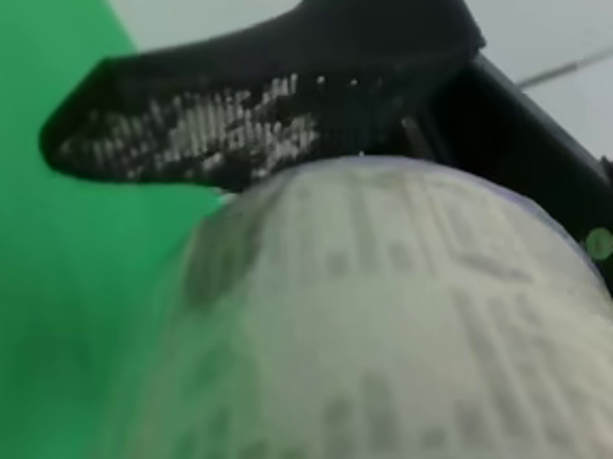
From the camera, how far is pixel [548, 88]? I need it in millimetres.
734 mm
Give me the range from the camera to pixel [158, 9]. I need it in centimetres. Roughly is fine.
69 cm
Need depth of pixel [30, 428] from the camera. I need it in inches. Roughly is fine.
20 in
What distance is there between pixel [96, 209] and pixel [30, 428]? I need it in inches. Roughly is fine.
5 in
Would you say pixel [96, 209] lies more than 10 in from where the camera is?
yes
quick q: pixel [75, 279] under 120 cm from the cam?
yes
